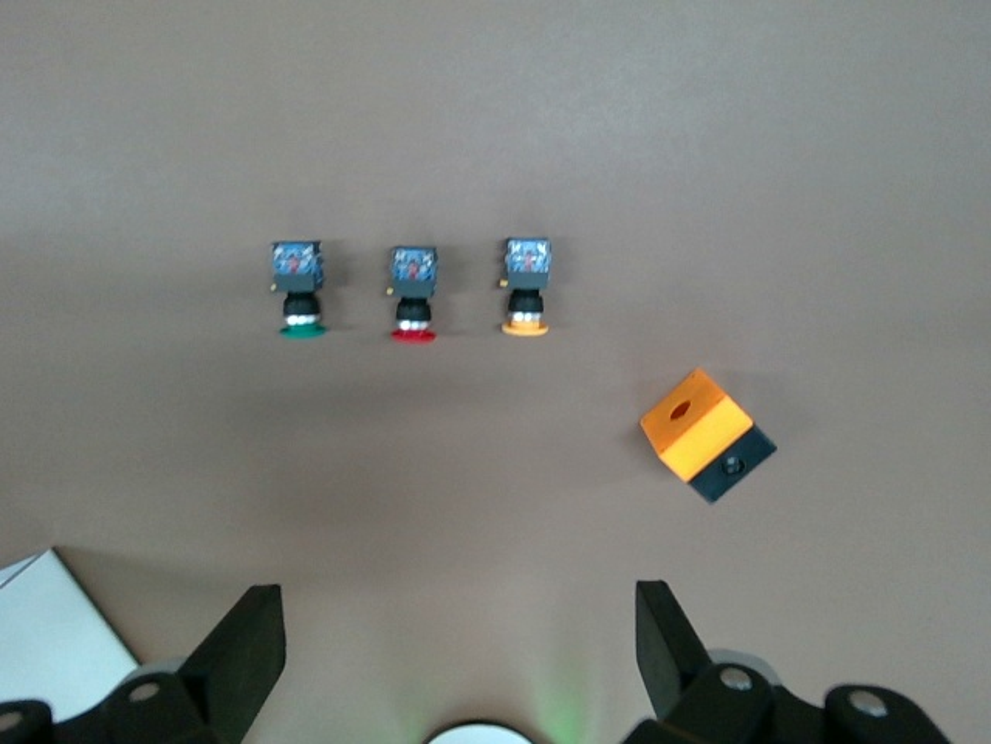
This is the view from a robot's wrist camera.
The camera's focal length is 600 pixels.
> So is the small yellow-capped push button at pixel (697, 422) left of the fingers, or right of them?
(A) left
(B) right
B
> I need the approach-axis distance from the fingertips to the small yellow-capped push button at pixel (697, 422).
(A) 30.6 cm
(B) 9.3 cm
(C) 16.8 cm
A
